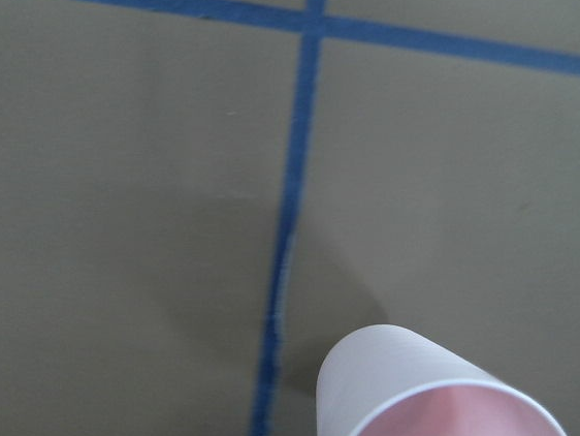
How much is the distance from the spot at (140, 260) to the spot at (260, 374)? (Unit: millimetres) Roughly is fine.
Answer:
about 78 mm
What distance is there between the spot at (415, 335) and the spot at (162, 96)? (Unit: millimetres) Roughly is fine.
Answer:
about 161 mm
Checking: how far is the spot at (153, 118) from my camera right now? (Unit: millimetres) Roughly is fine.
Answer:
about 215 mm
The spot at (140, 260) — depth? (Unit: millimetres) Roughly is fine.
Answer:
about 219 mm
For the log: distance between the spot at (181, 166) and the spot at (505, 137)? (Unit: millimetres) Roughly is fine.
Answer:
about 158 mm
